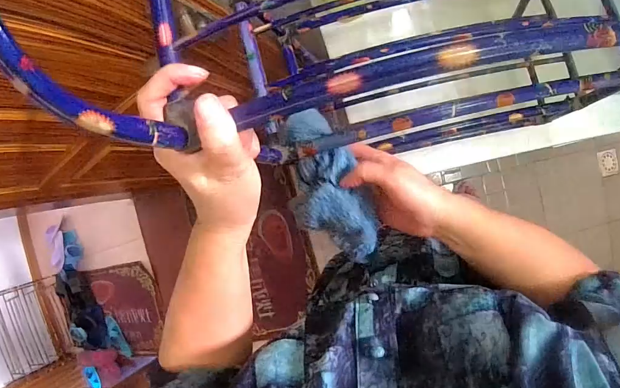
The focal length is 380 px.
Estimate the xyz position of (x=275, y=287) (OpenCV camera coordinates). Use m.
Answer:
(-0.150, 0.399, 1.580)

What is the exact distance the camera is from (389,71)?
0.594 ft

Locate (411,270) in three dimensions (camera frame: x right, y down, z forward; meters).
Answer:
(0.121, 0.089, 0.430)

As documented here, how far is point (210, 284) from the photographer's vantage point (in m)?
0.289

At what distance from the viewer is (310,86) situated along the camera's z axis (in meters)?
0.194

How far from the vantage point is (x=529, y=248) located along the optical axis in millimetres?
315

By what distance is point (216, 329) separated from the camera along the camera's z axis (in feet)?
1.010

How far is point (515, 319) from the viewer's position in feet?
0.717

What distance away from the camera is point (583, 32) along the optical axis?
0.148 meters

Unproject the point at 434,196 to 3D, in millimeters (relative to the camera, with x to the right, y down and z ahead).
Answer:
(117, 1, 340)

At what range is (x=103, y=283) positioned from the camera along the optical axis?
1823 millimetres

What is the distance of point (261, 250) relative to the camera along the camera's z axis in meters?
1.579
